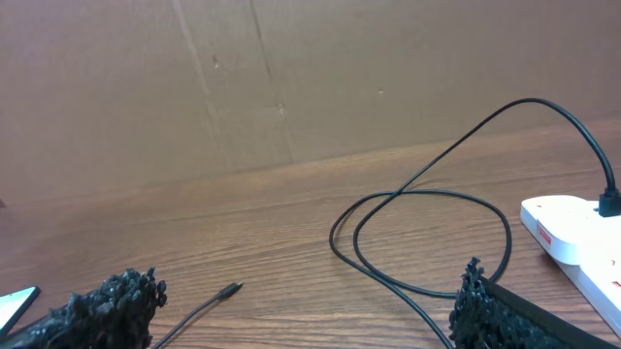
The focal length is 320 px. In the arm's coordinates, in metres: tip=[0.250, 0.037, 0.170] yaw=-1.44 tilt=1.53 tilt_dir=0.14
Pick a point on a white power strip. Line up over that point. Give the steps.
White power strip: at (576, 236)
Spot straight below the gripper: below the image
Gap right in the image: about 0.196 m
Gap up in the image: about 0.138 m
Image right, in the arm's axes = (cos(yaw), sin(yaw)) = (cos(-1.44), sin(-1.44)) = (0.130, -0.991)
Image up, in the arm's axes = (-sin(yaw), cos(yaw)) = (0.991, 0.130)
Move = gap right * image right + gap up * image up = 0.196 * (0.130, -0.991) + 0.138 * (0.991, 0.130) = (0.162, -0.176) m
Target = tip + move = (0.250, 0.037) + (0.162, -0.176) = (0.412, -0.139) m
Length of the move = sqrt(0.162^2 + (-0.176)^2) = 0.239 m
Lined up to begin with (within 0.02 m)? 0.239 >= 0.02, so no
